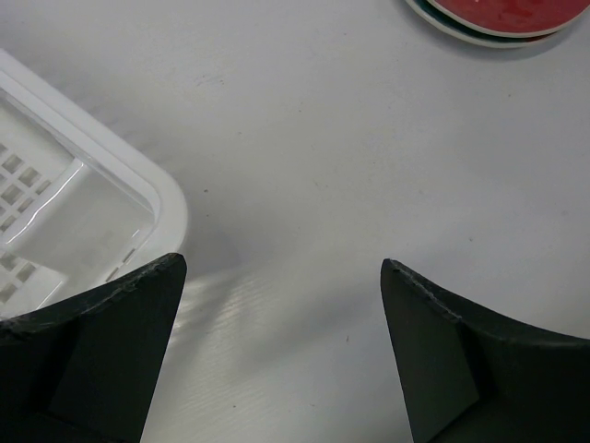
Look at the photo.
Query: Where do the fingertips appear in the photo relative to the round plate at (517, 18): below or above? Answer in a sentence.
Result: In the photo, the fingertips are below the round plate at (517, 18).
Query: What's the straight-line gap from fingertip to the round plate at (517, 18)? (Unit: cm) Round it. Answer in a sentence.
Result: The Euclidean distance from the gripper fingertips to the round plate at (517, 18) is 38 centimetres.
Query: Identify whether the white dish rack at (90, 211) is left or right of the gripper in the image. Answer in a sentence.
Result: Compared with the jaws, the white dish rack is off to the left.
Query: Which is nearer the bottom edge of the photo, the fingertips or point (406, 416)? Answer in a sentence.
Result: Point (406, 416) is nearer the bottom of the photo than the fingertips.
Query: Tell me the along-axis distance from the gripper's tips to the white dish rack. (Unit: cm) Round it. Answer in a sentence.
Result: Depth-wise, along the approach, the white dish rack lies in front of the fingers by 8 centimetres.
